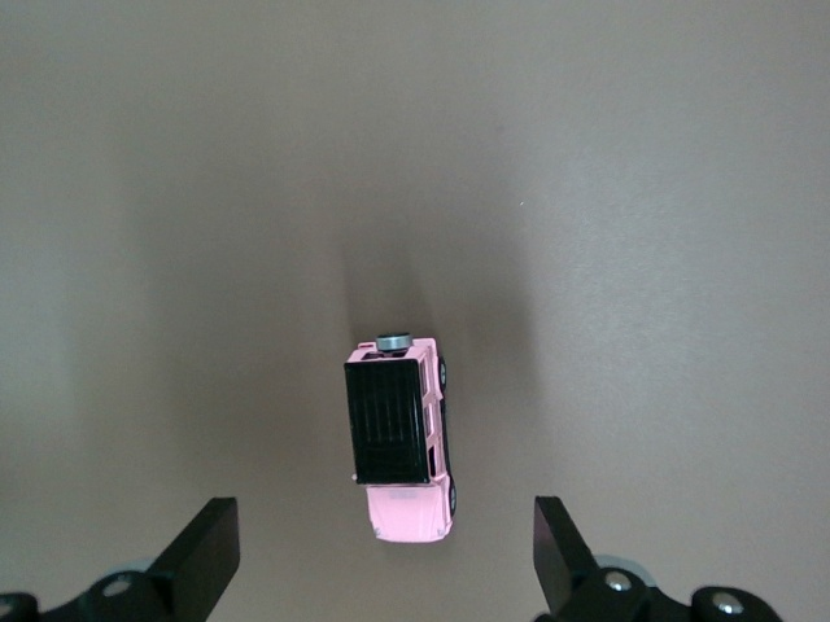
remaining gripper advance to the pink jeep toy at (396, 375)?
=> 11.4 cm
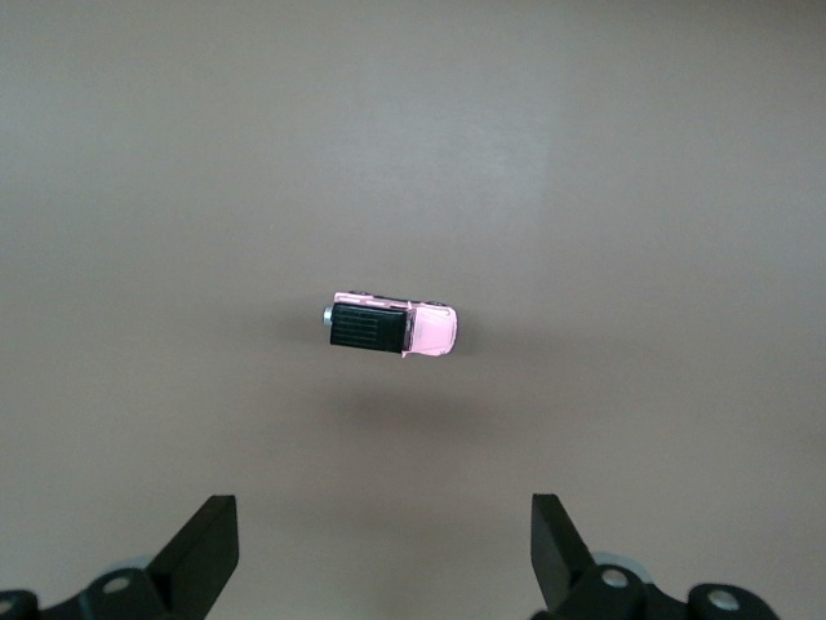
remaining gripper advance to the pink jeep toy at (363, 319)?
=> 31.1 cm
